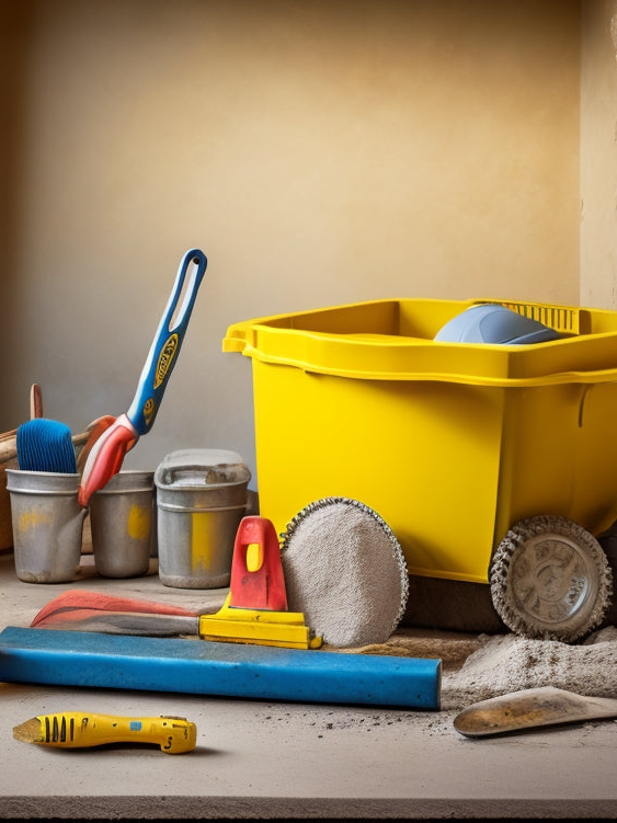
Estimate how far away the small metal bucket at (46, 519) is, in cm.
294.5
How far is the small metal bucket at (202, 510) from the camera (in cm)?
293.6
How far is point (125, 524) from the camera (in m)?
3.018
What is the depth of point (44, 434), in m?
2.924
